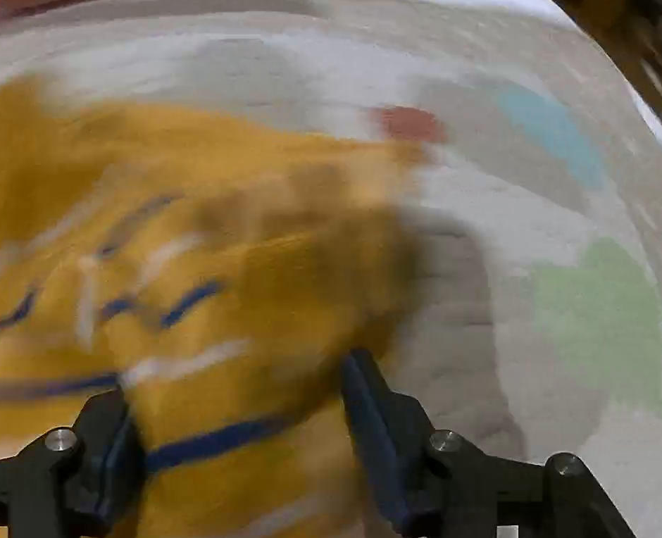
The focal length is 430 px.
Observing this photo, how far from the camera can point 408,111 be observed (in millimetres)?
258

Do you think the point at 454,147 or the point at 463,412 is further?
the point at 454,147

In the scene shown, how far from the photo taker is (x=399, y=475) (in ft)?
0.24

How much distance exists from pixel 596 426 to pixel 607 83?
1.017 feet

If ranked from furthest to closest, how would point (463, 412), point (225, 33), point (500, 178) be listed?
point (225, 33), point (500, 178), point (463, 412)

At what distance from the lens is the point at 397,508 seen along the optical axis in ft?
0.23

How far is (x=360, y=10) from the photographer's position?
34.2 cm

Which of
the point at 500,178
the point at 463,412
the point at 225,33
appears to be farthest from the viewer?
the point at 225,33

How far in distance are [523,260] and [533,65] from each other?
0.21 meters

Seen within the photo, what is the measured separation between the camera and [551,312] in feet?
0.62

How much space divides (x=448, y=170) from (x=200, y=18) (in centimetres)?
25.0

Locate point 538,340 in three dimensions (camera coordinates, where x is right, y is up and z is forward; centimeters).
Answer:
(9.5, -3.3, 18.1)

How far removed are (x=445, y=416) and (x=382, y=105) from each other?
18.8 centimetres

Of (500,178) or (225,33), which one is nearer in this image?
(500,178)

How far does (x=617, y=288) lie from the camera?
20.0 cm

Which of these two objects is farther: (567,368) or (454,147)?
(454,147)

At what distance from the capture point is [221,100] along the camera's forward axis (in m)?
0.25

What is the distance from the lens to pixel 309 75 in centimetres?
27.2

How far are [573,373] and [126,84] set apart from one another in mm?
313

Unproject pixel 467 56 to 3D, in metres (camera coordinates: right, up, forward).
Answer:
(0.115, 0.165, 0.308)

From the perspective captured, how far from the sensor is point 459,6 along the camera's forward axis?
370 mm

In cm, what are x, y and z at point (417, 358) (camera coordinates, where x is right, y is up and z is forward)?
(3.5, -3.6, 17.1)

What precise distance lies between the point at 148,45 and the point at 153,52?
0.01m
